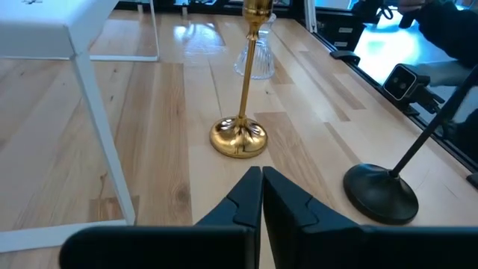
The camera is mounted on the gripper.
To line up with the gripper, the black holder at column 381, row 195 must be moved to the left in this image.
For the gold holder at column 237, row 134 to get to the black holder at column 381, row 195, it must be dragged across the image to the right.
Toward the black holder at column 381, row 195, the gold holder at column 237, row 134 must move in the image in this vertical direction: down.
